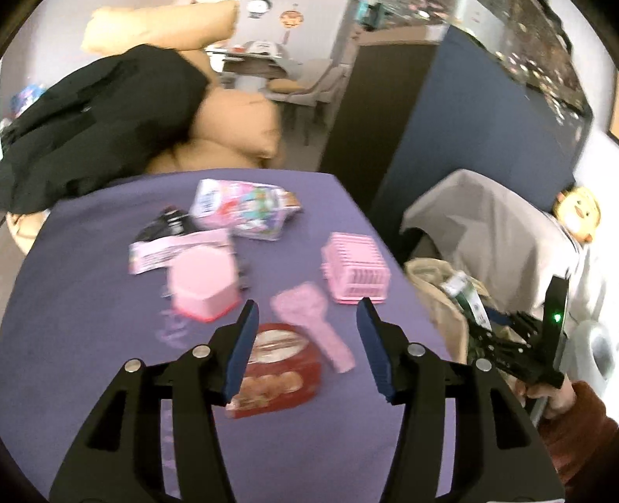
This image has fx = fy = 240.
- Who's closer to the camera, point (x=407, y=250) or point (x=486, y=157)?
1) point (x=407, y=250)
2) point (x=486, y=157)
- 2)
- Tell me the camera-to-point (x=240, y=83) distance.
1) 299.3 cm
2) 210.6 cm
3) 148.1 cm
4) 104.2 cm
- 2)
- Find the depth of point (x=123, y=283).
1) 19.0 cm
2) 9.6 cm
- 1)
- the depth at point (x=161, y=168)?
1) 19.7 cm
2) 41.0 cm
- 2)
